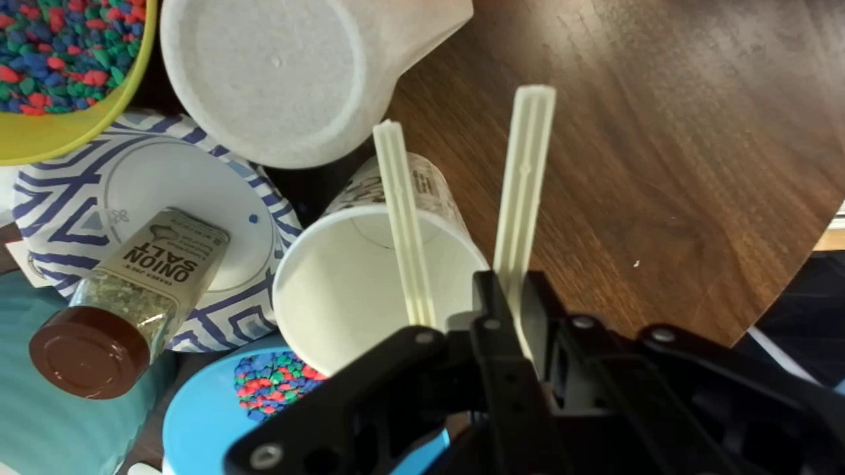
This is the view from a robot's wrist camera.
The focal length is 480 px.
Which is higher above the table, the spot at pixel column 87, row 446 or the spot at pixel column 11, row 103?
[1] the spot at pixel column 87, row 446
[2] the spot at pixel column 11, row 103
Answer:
[1]
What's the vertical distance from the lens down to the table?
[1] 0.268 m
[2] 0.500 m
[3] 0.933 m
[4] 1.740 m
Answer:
[1]
